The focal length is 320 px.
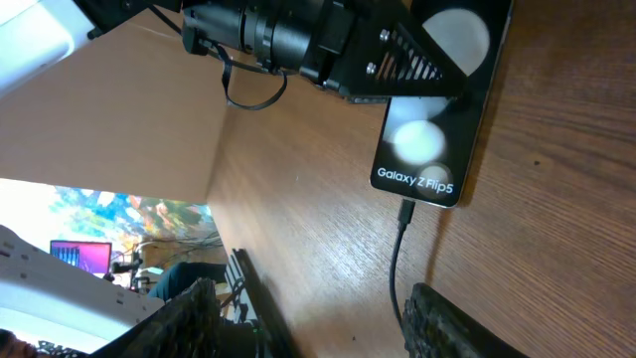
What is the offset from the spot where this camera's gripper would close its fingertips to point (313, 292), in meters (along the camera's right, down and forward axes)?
(-0.002, 0.105, 0.298)

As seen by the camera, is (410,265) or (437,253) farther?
(410,265)

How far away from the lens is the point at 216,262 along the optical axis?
89.41 inches

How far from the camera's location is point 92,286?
30.4 cm

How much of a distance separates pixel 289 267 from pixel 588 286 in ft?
1.118

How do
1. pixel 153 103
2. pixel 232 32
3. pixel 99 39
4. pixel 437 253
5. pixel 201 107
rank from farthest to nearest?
pixel 201 107 > pixel 153 103 > pixel 99 39 > pixel 437 253 > pixel 232 32

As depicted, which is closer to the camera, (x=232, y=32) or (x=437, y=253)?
(x=232, y=32)

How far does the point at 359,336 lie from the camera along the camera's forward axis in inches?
12.42

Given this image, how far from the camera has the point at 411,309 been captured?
9.2 centimetres

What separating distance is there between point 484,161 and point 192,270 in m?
1.741

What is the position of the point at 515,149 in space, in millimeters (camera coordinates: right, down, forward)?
(135, -19, 216)

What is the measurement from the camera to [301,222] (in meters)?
0.440

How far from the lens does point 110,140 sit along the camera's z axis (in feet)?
2.445

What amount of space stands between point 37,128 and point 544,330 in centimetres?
89.1

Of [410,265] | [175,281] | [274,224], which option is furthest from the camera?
[175,281]

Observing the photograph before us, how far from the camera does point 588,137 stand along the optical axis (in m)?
0.183

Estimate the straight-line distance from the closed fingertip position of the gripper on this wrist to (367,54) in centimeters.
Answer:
16.1

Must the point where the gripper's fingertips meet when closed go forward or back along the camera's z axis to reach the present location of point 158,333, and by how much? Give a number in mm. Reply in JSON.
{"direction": "back", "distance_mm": 33}

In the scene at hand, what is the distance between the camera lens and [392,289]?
0.284 metres

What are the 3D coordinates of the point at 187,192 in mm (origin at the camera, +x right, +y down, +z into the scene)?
(-346, 39, 872)

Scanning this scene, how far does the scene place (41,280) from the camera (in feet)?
0.873

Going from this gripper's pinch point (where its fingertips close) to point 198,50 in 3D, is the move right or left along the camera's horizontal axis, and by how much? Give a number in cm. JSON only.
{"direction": "left", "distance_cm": 9.4}

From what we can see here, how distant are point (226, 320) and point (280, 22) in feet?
1.302

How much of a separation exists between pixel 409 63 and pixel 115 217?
2.494m

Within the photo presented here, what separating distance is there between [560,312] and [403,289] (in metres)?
0.117

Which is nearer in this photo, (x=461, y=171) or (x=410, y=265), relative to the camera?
(x=461, y=171)

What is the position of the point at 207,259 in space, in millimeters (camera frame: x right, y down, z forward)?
(-760, 571, 2267)
